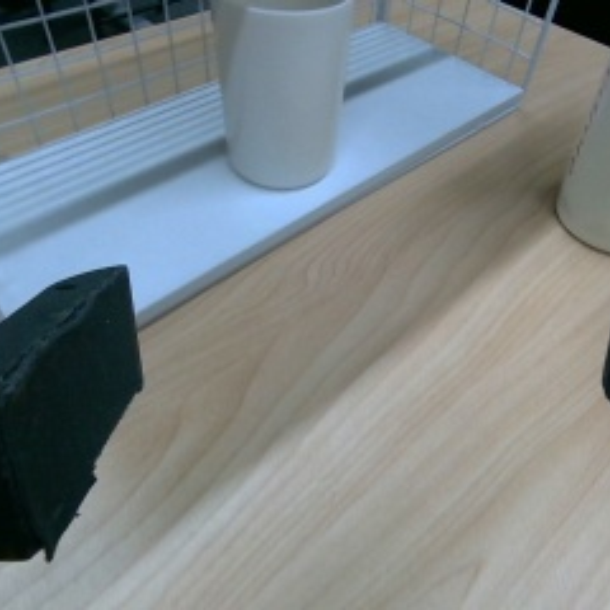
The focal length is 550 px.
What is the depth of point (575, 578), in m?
0.21
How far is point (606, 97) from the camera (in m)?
0.29
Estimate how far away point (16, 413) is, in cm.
6.6
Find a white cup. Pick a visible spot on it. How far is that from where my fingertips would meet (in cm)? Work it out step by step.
Where the fingertips would meet: at (384, 315), depth ≈ 11.2 cm
White cup: at (280, 36), depth ≈ 25.1 cm
Ahead = object depth − fingertip depth = 25.1 − 11.2 = 13.9 cm
Right of the fingertips ≈ -3.5 cm
Down from the fingertips ≈ -12.5 cm
Distance = √(ahead² + right² + down²) = √(13.9² + (-3.5)² + (-12.5)²) = 19.0 cm
